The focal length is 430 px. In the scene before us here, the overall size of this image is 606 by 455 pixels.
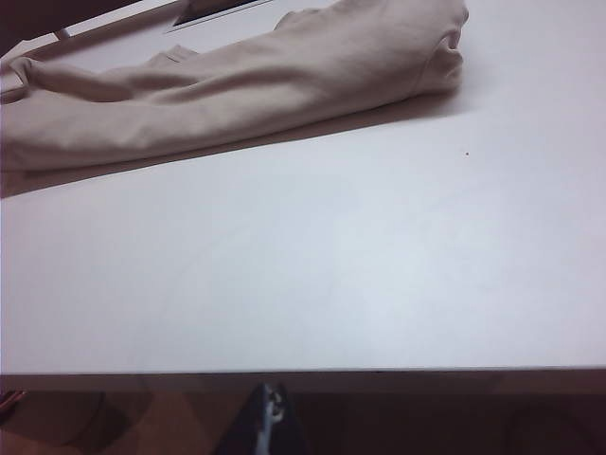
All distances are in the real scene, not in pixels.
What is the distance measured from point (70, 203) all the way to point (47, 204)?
0.103 ft

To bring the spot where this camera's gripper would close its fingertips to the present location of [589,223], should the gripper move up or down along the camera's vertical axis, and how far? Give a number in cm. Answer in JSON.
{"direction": "up", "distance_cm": 3.9}

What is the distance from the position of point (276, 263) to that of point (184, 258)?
7.2 cm

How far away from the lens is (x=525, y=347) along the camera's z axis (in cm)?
18.4

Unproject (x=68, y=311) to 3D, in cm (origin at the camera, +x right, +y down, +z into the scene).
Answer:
(-16.3, 5.8, 29.4)

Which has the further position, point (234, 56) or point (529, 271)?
point (234, 56)

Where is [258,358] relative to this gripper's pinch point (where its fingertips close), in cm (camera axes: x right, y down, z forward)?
(-1.7, 3.1, 12.6)

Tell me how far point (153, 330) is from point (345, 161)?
16.9 centimetres

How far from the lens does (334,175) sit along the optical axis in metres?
0.302

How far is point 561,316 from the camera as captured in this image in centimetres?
18.8

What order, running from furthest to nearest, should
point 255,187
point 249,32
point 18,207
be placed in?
point 249,32
point 18,207
point 255,187

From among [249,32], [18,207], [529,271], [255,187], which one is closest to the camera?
[529,271]

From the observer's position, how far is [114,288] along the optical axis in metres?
0.296

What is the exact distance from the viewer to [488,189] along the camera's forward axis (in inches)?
9.82

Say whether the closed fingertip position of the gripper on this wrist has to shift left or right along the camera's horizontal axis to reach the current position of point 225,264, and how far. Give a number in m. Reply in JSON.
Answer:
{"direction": "left", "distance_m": 0.044}

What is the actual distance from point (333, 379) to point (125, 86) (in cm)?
41.7

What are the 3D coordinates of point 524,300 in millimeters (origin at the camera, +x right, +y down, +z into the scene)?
(99, 34, 198)

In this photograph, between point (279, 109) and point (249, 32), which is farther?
point (249, 32)

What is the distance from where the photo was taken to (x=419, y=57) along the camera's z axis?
0.985 ft

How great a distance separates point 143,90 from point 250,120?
0.189 metres

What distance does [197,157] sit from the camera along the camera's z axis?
38.1 centimetres

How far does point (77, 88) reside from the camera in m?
0.497

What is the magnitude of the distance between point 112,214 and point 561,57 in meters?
0.368

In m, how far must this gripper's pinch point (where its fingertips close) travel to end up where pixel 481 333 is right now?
0.131

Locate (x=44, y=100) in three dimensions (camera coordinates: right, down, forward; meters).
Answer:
(-0.301, -0.143, 0.492)

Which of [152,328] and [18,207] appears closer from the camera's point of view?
[152,328]

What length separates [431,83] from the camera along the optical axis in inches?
12.29
